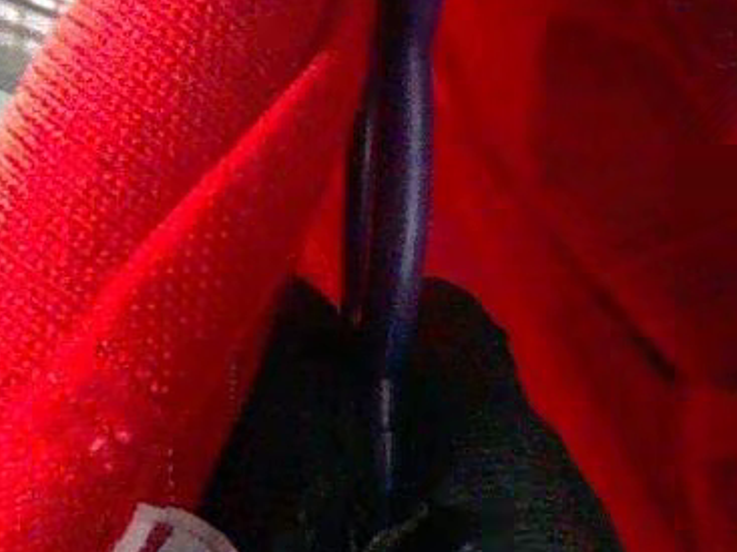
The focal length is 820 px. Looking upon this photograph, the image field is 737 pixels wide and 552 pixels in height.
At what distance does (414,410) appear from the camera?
0.069 metres

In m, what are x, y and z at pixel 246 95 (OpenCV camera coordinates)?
(-0.009, -0.013, 0.059)

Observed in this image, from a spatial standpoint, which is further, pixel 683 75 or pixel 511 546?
pixel 683 75

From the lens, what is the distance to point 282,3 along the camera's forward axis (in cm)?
5.9

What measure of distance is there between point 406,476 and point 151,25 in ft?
0.129

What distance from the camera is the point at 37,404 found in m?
0.056

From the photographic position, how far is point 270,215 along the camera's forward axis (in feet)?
0.197

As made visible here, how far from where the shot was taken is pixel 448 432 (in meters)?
0.067

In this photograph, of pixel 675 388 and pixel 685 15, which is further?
pixel 675 388

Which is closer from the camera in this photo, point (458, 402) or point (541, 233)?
point (458, 402)

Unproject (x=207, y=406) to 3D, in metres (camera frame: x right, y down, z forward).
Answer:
(-0.012, 0.010, 0.061)

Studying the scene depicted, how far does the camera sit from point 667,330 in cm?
12.1

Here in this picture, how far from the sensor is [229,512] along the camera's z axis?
0.203 ft

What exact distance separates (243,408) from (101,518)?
14mm

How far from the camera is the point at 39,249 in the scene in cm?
5.7
